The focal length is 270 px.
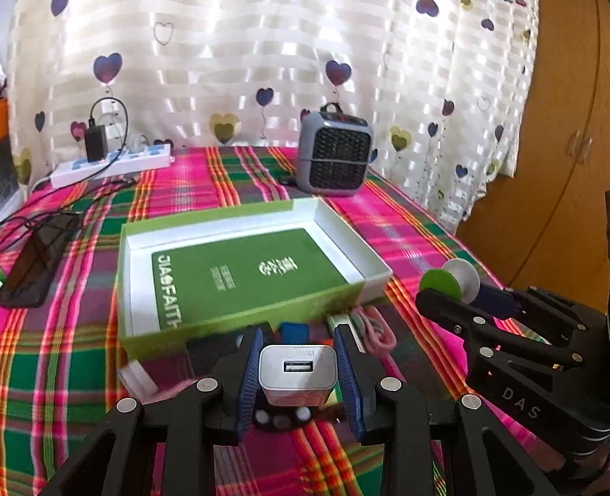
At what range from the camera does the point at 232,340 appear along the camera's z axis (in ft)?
0.586

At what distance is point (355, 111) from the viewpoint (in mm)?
602

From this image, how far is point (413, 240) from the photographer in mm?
379

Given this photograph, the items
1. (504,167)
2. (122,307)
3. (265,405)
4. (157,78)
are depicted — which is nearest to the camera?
(265,405)

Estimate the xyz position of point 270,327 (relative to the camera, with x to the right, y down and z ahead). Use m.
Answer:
(-0.026, 0.059, 0.194)

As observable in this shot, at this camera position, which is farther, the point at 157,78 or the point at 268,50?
the point at 268,50

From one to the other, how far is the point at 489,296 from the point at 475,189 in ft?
2.899

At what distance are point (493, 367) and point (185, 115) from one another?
0.614m

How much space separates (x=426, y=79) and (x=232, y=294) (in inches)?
28.70

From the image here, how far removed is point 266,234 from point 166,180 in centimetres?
21.8

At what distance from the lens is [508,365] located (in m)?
0.083

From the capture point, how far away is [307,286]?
10.32 inches

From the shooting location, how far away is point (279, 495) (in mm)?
113

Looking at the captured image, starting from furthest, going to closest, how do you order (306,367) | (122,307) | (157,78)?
(157,78), (122,307), (306,367)

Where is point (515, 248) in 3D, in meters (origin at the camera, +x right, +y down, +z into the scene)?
(0.795, -0.012, 0.803)

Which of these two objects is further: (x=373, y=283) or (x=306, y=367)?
(x=373, y=283)

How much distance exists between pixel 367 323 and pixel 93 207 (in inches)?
15.41

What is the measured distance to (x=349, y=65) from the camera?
530 millimetres

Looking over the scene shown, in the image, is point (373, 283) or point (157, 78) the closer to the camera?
point (373, 283)

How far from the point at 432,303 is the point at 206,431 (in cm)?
14.1

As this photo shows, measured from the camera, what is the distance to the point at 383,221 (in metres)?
0.406

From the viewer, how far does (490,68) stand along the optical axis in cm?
56.3

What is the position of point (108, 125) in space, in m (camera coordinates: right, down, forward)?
(-0.404, -0.264, 0.415)
